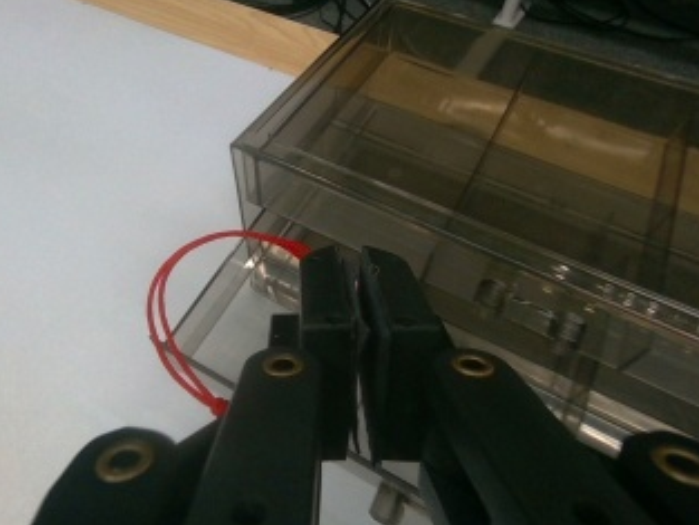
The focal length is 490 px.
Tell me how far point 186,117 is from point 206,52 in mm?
78

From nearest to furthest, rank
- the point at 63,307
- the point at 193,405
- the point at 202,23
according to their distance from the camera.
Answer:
the point at 193,405, the point at 63,307, the point at 202,23

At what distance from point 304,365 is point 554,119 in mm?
211

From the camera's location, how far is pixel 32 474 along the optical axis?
20.0cm

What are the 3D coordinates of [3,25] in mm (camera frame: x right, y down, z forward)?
(-293, -201, 381)

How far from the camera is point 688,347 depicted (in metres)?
0.15

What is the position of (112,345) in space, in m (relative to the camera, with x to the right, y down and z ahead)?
(-0.121, 0.042, 0.236)

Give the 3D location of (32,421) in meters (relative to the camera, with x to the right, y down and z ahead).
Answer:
(-0.148, 0.074, 0.212)

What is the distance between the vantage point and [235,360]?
23.7 centimetres

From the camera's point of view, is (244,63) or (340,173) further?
(244,63)

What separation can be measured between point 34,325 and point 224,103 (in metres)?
0.20

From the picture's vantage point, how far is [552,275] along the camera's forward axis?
15.5cm

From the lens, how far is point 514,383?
71mm

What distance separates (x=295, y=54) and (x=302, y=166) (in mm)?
255

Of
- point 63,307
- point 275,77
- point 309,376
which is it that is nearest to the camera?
point 309,376

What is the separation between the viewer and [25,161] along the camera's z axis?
29.9cm

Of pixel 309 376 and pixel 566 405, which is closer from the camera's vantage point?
pixel 309 376

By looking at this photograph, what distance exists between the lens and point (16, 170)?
294 mm

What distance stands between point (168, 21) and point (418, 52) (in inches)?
10.34

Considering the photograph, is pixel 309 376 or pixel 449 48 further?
pixel 449 48

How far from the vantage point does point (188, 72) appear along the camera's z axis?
1.182ft

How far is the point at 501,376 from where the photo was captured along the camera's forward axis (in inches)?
2.84

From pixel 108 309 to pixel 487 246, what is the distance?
0.639ft
